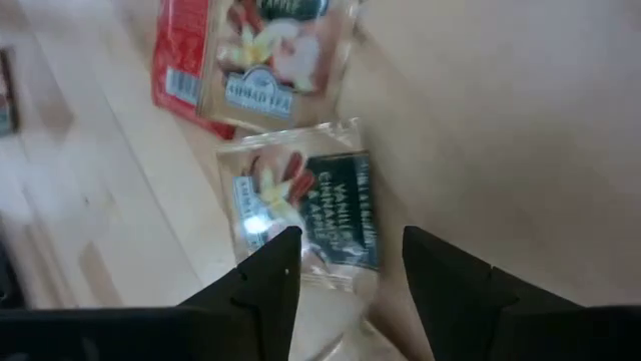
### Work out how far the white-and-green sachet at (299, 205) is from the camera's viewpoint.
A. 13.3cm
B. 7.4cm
A

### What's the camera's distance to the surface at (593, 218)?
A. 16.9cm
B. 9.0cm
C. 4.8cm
B

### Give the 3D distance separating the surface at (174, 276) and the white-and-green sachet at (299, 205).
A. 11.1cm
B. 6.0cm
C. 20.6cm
A

